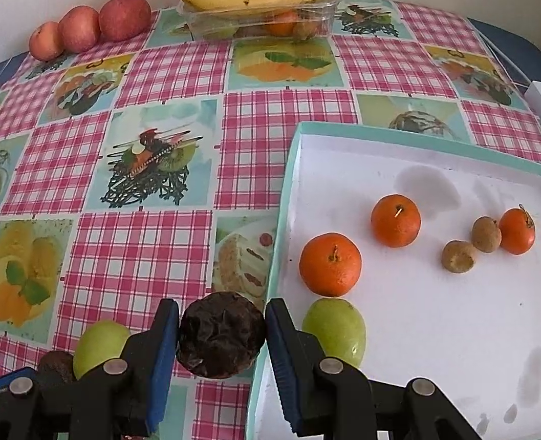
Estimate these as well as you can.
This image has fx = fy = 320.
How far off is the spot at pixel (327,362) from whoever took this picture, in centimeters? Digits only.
7.9
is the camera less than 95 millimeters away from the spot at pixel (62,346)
No.
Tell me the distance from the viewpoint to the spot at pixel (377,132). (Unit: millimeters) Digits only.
233
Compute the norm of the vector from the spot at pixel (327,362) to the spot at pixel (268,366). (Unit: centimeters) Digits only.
11.6
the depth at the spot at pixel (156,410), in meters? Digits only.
0.064
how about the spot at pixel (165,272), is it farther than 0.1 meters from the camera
Yes.
